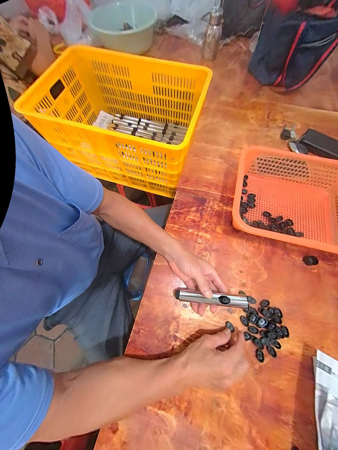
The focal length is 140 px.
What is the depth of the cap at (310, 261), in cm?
37.7
